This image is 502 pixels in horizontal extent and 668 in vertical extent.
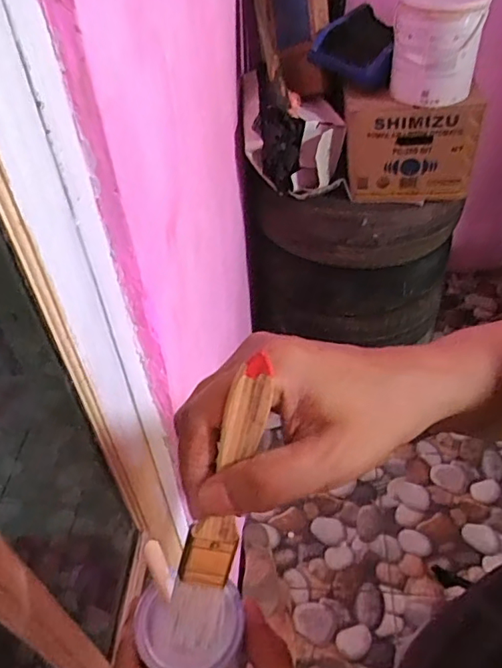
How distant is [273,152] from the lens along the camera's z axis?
1.218 m

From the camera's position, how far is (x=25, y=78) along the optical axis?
29.1 cm

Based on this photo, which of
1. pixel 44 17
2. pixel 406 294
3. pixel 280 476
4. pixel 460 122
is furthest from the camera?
pixel 406 294

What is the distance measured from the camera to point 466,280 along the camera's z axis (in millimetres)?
2151

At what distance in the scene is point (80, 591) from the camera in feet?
4.924

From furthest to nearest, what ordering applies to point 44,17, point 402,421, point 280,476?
point 44,17 > point 402,421 > point 280,476

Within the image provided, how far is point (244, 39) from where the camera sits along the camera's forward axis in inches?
49.31

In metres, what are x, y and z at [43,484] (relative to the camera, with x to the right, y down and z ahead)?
(-0.593, 0.429, 1.529)

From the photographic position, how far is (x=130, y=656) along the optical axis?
0.900 ft

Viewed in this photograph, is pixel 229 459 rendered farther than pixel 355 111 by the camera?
No

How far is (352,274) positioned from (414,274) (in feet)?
0.579

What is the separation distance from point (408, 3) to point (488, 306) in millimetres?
1305

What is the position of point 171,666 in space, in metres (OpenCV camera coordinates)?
(-0.039, 0.163, 0.270)

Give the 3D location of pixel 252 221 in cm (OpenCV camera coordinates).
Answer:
(0.3, -29.1, 137.2)

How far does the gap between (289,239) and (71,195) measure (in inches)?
41.84

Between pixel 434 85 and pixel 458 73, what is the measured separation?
0.194ft

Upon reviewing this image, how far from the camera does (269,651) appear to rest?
0.950 ft

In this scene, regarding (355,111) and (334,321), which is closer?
(355,111)

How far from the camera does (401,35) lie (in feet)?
3.534

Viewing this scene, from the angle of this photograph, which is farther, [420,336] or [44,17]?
[420,336]

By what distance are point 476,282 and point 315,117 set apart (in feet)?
3.822

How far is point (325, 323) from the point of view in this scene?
65.78 inches

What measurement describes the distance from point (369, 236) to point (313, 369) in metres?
1.151
